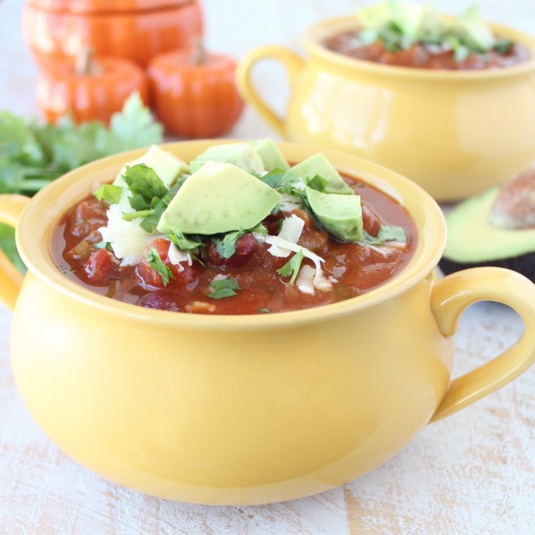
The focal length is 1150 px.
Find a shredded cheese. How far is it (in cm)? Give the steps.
Pixel: (125, 236)
Opposite edges: (108, 208), (139, 260)
Size in the image = √((139 - 108)² + (260 - 208)²) = 61 px
True size ≈ 1.7 cm
Distance from the camera = focal length × true size / size in the image = 1150 × 1.7 / 61 = 32.0 cm
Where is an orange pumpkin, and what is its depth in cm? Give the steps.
Pixel: (88, 88)
Opposite edges: (35, 97), (146, 78)
Size in the image = √((146 - 35)² + (97 - 78)²) = 113 px
True size ≈ 5.7 cm
Distance from the camera = focal length × true size / size in the image = 1150 × 5.7 / 113 = 58.0 cm
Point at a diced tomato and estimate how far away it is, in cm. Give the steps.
Pixel: (176, 270)
Opposite edges: (142, 256), (196, 284)
Size in the image = √((196 - 142)² + (284 - 256)²) = 61 px
True size ≈ 1.6 cm
Distance from the camera = focal length × true size / size in the image = 1150 × 1.6 / 61 = 30.2 cm
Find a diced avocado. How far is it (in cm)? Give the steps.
Pixel: (218, 201)
Opposite edges: (162, 214), (274, 190)
Size in the image = √((274 - 162)² + (214 - 190)²) = 115 px
True size ≈ 3.2 cm
Distance from the camera = focal length × true size / size in the image = 1150 × 3.2 / 115 = 32.0 cm
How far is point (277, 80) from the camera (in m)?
0.708
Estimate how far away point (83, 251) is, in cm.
32.5
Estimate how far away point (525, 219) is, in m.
0.442
